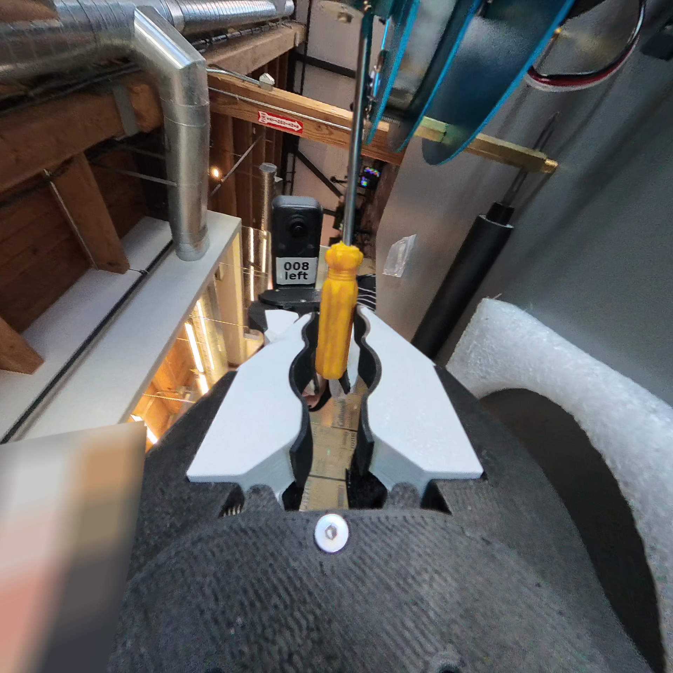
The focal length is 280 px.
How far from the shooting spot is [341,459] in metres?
3.599

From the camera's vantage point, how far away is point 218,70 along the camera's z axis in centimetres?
267.2

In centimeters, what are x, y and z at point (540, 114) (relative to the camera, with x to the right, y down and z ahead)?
(9.1, -9.9, 12.5)

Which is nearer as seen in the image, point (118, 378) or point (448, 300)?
point (448, 300)

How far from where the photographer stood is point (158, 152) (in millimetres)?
2855

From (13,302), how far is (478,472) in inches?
128.44

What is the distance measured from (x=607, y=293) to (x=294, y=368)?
96 mm

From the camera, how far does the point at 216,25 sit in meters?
3.013

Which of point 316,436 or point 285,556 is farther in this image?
point 316,436

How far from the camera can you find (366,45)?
97mm

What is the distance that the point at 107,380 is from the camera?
2222mm

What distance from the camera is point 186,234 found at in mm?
2968

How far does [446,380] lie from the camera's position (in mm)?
90

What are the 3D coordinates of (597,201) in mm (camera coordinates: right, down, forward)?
(83, -43, 90)

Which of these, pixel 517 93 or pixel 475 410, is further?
pixel 517 93

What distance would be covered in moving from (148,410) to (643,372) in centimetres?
463.8

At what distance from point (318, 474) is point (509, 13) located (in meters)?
3.824

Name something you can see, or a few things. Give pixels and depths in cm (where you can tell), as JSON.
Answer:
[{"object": "brass standoff", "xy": [510, 153], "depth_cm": 11.2}, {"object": "black tube", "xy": [469, 277], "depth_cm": 14.0}, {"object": "round cut-out", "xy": [561, 452], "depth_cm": 8.3}, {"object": "blue disc assembly", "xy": [455, 73]}, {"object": "metal duct", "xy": [175, 127], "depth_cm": 225.9}, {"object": "handle", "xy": [333, 327], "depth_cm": 13.7}]
